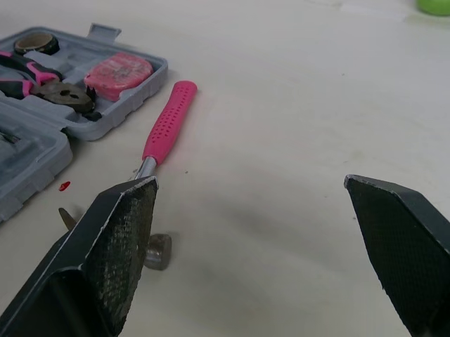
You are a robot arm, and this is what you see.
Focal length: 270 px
**Question:** How wide is the red handle at pixel 164,133 from the gripper's point of view? Measure in cm.
**Answer:** 2.0

**Question:** Camera distance of the grey plastic tool case? Measure in cm.
**Answer:** 22.0

